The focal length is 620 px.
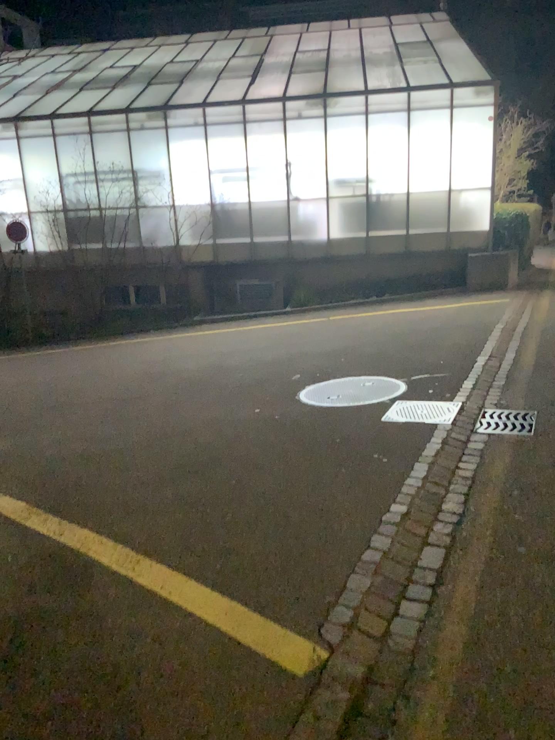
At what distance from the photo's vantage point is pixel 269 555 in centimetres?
282

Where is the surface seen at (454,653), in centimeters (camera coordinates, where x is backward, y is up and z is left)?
(-216, -102, -62)

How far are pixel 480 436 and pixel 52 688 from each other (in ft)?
10.1

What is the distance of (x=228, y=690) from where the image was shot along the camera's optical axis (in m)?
2.01

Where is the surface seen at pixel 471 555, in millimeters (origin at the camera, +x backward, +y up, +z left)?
(-2764, -866, -874)

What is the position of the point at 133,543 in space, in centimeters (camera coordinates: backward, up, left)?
(-307, -90, 71)

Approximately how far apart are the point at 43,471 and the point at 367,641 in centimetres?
286

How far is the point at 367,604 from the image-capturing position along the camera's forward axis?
2.44 metres

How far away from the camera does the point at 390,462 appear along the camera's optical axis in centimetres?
379

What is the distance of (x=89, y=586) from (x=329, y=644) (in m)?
1.12

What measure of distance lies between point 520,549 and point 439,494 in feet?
2.07

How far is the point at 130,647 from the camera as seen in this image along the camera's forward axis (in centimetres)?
225

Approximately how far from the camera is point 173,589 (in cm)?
261

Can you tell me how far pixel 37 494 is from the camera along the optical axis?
3.87 meters

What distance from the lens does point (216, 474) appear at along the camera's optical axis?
12.8 ft

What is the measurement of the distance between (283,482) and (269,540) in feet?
2.27

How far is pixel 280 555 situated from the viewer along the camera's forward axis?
2814 millimetres
